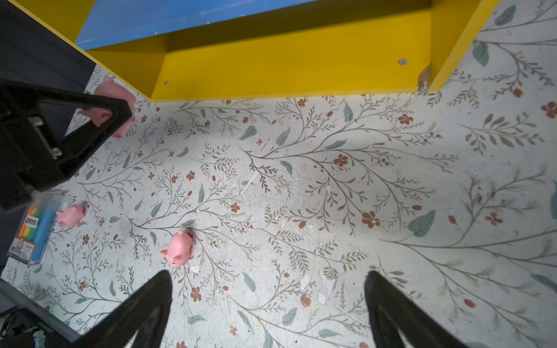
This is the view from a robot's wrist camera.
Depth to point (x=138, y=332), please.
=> 66 mm
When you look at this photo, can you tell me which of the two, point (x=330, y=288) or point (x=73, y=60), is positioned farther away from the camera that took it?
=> Point (x=73, y=60)
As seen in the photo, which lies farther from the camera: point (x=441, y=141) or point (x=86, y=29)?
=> Point (x=86, y=29)
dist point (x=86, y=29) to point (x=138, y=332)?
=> 417 mm
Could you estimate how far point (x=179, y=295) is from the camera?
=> 282 mm
